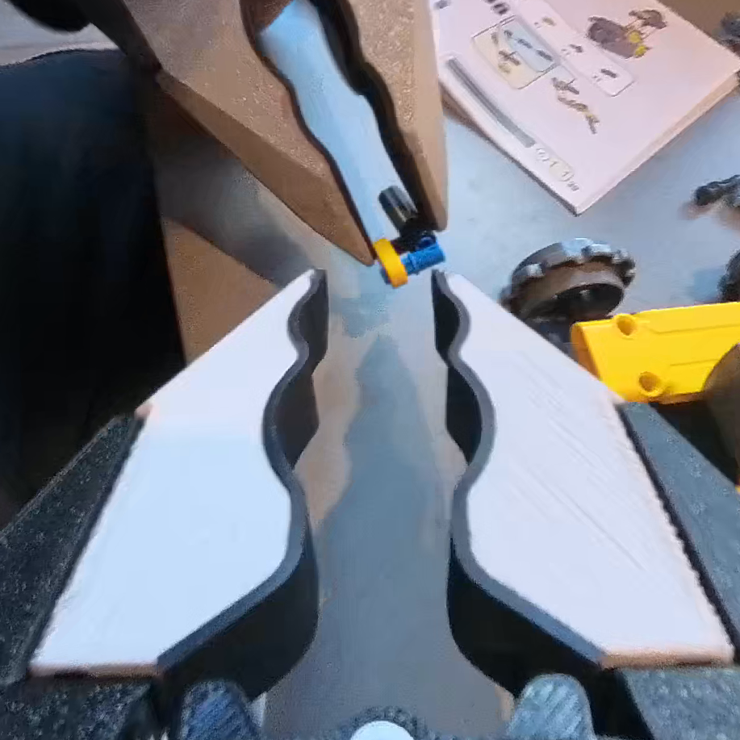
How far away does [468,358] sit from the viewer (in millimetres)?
106

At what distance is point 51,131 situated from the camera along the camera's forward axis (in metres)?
0.343

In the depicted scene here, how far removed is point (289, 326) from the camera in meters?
0.115

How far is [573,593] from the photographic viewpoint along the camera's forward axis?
0.230 ft

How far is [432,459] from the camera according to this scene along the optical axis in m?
0.185

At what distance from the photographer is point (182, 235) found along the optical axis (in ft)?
0.673

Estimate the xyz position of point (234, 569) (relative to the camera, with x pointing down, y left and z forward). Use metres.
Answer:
(0.022, 0.015, 0.073)

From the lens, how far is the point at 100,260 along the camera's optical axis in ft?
1.124

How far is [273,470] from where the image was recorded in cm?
8.5

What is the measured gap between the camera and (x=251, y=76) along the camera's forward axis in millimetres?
143
